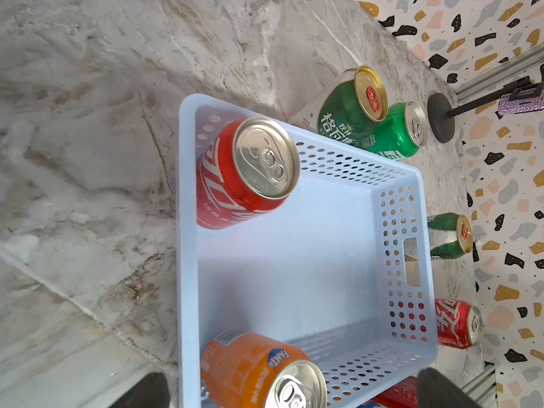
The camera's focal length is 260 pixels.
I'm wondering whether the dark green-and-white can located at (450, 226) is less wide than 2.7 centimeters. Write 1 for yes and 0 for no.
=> 0
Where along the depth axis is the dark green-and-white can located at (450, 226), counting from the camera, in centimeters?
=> I'd estimate 36.2 centimeters.
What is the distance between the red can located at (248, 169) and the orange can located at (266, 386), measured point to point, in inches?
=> I get 5.2 inches.
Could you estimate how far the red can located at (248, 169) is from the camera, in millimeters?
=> I'd estimate 169 millimeters.
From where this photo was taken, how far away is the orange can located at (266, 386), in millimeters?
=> It's roughly 165 millimeters from the lens.
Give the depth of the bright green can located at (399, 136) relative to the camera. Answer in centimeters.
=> I'd estimate 30.8 centimeters.
